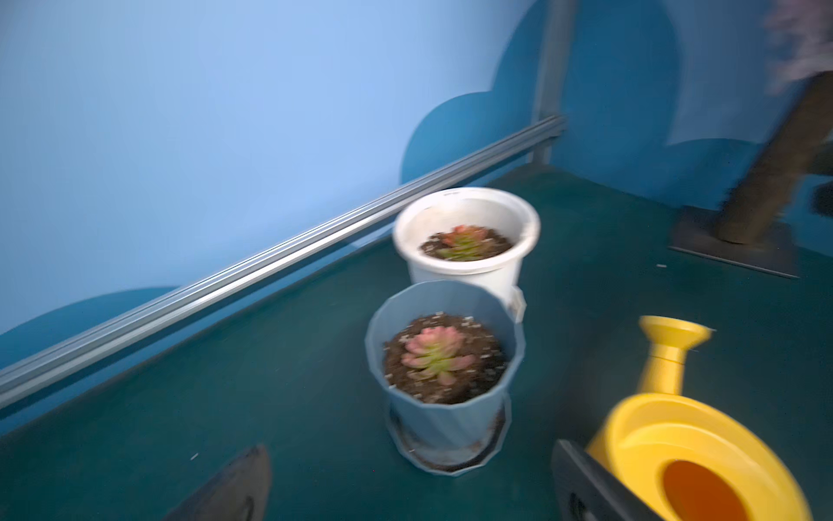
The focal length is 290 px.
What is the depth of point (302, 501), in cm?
29.4
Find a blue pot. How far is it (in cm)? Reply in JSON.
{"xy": [455, 426], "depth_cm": 23.6}
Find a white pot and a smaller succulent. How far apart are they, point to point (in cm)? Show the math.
White pot: pixel (493, 209), depth ≈ 37.6 cm
Smaller succulent: pixel (432, 348), depth ≈ 27.5 cm
Difference across the image ≈ 17.0 cm
Depth difference = 37.6 - 27.5 = 10.1 cm
Distance = √(difference across the image² + depth difference²) = √(17.0² + 10.1²) = 19.8 cm
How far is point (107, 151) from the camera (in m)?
0.346
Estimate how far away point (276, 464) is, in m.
0.320
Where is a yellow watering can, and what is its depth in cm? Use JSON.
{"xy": [687, 458], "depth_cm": 19.6}
